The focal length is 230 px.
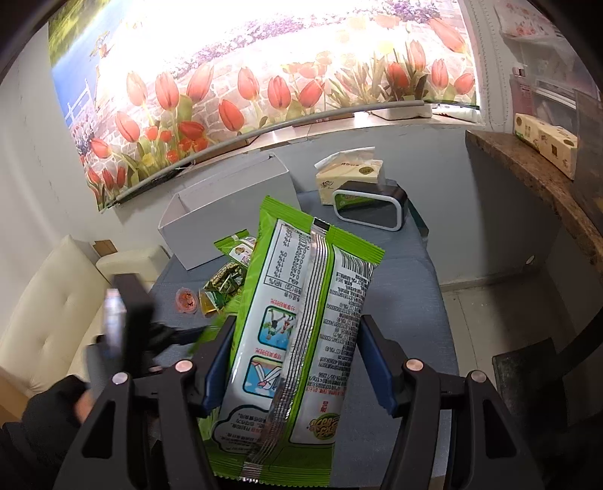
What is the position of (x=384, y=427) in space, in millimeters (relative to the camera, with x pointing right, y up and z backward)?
(88, -171, -179)

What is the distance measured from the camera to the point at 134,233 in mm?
914

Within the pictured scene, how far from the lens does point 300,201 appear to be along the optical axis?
56.3 centimetres

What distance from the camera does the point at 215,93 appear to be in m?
0.48

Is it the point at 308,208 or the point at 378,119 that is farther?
the point at 378,119

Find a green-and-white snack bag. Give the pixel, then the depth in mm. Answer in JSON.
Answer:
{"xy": [298, 332], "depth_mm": 97}

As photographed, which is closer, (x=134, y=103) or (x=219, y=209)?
(x=219, y=209)

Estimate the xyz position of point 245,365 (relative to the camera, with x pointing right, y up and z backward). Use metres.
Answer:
(-0.021, -0.042, -0.084)

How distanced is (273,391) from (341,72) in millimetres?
648

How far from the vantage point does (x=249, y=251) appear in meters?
0.35

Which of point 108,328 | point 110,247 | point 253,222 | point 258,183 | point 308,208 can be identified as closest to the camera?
point 108,328

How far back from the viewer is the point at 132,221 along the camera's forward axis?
0.86 m

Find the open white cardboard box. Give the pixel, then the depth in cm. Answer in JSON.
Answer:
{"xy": [226, 219], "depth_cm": 43.3}

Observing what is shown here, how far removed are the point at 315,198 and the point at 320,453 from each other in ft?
1.75

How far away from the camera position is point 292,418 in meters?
0.08

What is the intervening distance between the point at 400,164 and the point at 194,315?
0.63 m

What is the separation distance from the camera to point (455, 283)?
84.7 cm

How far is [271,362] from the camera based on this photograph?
88mm

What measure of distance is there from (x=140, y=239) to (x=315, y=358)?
3.771 feet
